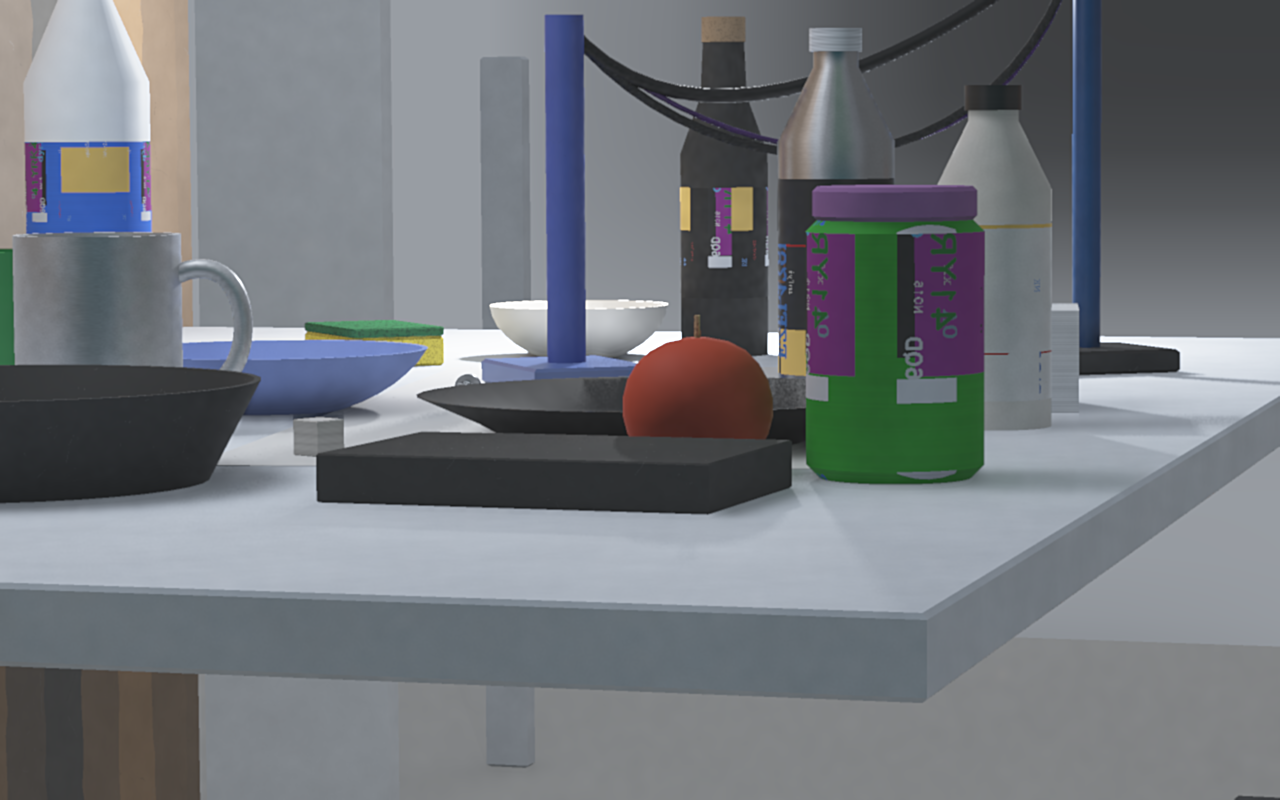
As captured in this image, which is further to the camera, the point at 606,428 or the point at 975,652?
the point at 606,428

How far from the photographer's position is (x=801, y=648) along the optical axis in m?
1.196

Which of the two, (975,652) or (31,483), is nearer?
(975,652)

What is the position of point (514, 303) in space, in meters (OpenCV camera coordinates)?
(-0.087, -0.067, 2.532)

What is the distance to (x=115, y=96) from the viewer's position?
2.203 metres

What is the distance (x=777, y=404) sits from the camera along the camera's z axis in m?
1.902

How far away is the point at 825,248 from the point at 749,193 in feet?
2.886

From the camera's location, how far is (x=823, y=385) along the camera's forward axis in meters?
1.608

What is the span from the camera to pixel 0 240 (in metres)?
2.587

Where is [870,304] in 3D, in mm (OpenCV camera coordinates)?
(100, -42, 1590)

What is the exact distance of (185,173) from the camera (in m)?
2.894

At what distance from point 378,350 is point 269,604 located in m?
0.860

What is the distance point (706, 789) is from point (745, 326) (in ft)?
8.844

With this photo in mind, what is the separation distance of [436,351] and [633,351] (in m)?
0.193

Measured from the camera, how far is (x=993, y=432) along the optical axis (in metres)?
1.870

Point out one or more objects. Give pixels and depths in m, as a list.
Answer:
- bottle (724,207): 2.474 m
- box (556,472): 1.506 m

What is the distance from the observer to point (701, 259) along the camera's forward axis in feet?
8.142
